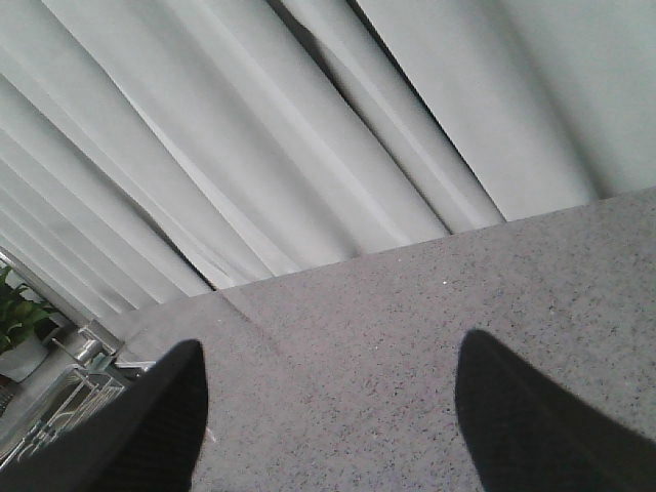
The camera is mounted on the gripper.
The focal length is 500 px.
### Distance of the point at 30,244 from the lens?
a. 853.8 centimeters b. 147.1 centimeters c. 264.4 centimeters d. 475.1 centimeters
b

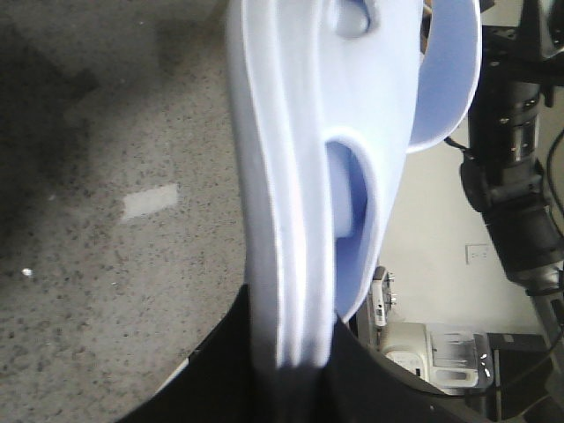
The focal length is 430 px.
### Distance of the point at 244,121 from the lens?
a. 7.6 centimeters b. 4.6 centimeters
a

